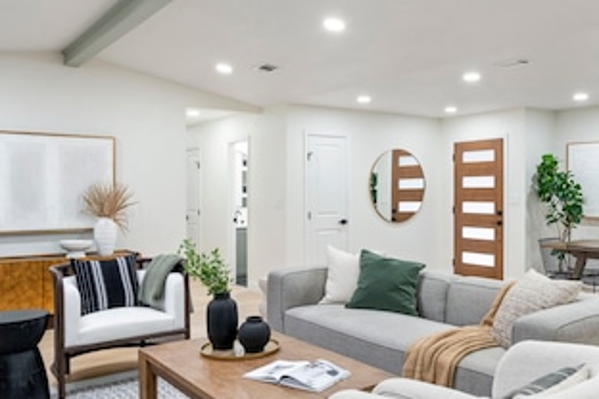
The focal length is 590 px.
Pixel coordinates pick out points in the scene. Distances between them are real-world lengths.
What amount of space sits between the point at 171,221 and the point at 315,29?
118 inches

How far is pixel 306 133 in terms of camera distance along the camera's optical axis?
7281 mm

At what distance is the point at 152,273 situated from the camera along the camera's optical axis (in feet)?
14.0

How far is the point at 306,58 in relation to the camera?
16.9 ft

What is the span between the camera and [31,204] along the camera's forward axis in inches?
226

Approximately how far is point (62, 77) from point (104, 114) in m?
0.50

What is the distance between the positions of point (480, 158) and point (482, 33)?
3915 mm

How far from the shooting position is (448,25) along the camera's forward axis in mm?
3987

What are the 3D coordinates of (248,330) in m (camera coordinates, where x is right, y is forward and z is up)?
(-0.24, 3.00, -0.64)

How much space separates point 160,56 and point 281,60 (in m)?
1.20

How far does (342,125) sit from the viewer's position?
24.8 ft

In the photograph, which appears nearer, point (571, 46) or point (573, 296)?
point (573, 296)

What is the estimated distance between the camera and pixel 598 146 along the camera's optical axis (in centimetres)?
690

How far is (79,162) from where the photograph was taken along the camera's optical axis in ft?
19.6

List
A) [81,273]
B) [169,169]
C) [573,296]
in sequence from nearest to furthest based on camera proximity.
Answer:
[573,296] < [81,273] < [169,169]

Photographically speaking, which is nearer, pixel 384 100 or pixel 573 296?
pixel 573 296

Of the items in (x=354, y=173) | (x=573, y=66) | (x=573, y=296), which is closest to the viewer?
(x=573, y=296)

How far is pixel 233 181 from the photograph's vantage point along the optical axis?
847 centimetres

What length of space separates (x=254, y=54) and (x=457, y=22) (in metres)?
1.94

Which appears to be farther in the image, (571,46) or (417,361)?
(571,46)

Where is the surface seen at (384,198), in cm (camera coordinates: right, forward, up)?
(117, 795, 2)

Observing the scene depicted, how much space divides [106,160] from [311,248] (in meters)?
2.57

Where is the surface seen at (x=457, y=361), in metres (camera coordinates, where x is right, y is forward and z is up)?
(0.75, 2.76, -0.76)
